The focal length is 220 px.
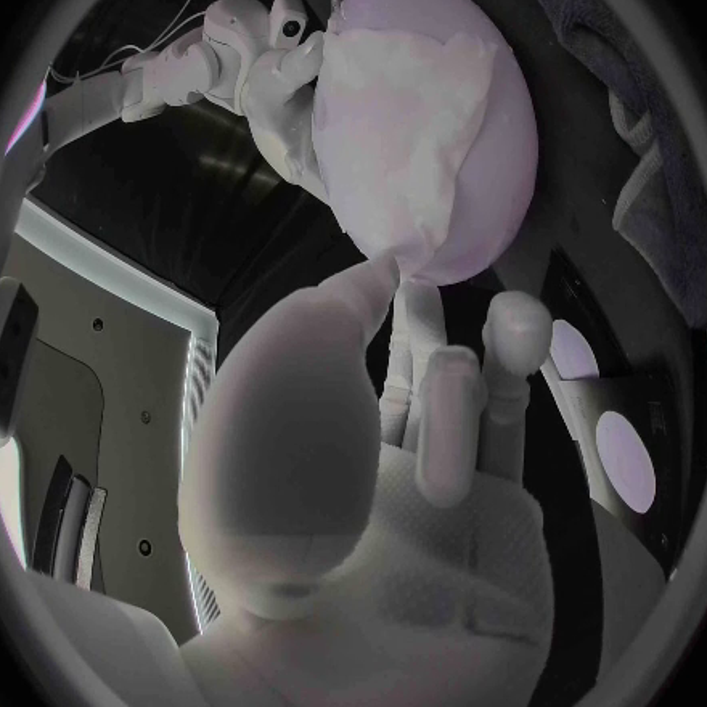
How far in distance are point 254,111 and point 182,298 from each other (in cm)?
151.2

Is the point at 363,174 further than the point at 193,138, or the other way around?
the point at 193,138

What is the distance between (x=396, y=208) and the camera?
11.8 centimetres

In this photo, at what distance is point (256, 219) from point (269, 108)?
125.0cm

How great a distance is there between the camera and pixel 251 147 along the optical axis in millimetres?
874

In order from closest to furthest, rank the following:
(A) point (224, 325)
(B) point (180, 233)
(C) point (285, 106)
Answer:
(C) point (285, 106), (B) point (180, 233), (A) point (224, 325)

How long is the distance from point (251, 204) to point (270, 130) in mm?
1199

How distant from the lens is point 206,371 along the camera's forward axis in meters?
1.339

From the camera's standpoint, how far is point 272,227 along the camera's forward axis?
127.5cm

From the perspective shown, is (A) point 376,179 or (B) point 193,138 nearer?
(A) point 376,179

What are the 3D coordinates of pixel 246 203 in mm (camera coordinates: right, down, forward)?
(-646, -716, 1093)

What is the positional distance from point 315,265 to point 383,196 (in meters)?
0.931

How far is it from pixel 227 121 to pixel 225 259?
28.46 inches

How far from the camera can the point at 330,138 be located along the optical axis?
0.109 meters

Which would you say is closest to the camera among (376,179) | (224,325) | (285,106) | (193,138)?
(376,179)

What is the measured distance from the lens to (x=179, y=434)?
1031 mm

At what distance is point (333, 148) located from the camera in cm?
11.3

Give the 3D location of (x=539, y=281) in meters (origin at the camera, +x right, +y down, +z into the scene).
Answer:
(0.207, -0.062, 0.184)

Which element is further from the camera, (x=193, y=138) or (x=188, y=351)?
(x=188, y=351)

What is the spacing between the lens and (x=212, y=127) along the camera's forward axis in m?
0.725

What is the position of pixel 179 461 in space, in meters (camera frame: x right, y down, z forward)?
(-1.005, 0.512, 0.970)

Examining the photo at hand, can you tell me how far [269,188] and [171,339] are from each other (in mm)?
1006

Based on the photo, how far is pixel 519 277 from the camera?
8.83 inches
